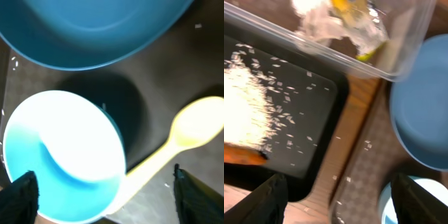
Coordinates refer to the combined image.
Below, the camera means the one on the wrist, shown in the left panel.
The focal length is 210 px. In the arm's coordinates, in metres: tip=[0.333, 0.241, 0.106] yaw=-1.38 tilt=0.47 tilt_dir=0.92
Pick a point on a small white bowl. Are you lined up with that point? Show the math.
Small white bowl: at (62, 159)
Where the gripper would land: (139, 139)
Offset right in the image ≈ -0.080 m
Offset up in the image ≈ -0.026 m
Image right, in the arm's axes = (cos(yaw), sin(yaw)) = (cos(-1.38), sin(-1.38)) = (0.190, -0.982)
Image up, in the arm's axes = (-sin(yaw), cos(yaw)) = (0.982, 0.190)
Move = offset right × image right + offset up × image up = -0.080 × (0.190, -0.982) + (-0.026) × (0.982, 0.190) = (-0.041, 0.074) m
Target = tip + move = (0.333, 0.241) + (-0.041, 0.074) = (0.292, 0.315) m
Distance to move = √((-0.041)² + 0.074²) = 0.085 m
Lined up (within 0.02 m)? 0.085 ≥ 0.02, so no
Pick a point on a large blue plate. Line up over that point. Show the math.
Large blue plate: at (85, 26)
Where the gripper would land: (139, 139)
Offset right in the image ≈ -0.055 m
Offset up in the image ≈ 0.111 m
Image right, in the arm's axes = (cos(yaw), sin(yaw)) = (cos(-1.38), sin(-1.38)) = (0.190, -0.982)
Image up, in the arm's axes = (-sin(yaw), cos(yaw)) = (0.982, 0.190)
Move = offset right × image right + offset up × image up = -0.055 × (0.190, -0.982) + 0.111 × (0.982, 0.190) = (0.099, 0.075) m
Target = tip + move = (0.333, 0.241) + (0.099, 0.075) = (0.432, 0.316) m
Distance to move = √(0.099² + 0.075²) = 0.124 m
Lined up to begin with (within 0.02 m)? 0.124 ≥ 0.02, so no
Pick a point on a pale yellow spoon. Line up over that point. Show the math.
Pale yellow spoon: at (192, 129)
Where the gripper would land: (139, 139)
Offset right in the image ≈ 0.047 m
Offset up in the image ≈ 0.014 m
Image right, in the arm's axes = (cos(yaw), sin(yaw)) = (cos(-1.38), sin(-1.38)) = (0.190, -0.982)
Image up, in the arm's axes = (-sin(yaw), cos(yaw)) = (0.982, 0.190)
Move = offset right × image right + offset up × image up = 0.047 × (0.190, -0.982) + 0.014 × (0.982, 0.190) = (0.023, -0.043) m
Target = tip + move = (0.333, 0.241) + (0.023, -0.043) = (0.356, 0.198) m
Distance to move = √(0.023² + (-0.043)²) = 0.049 m
Lined up to begin with (within 0.02 m)? 0.049 ≥ 0.02, so no
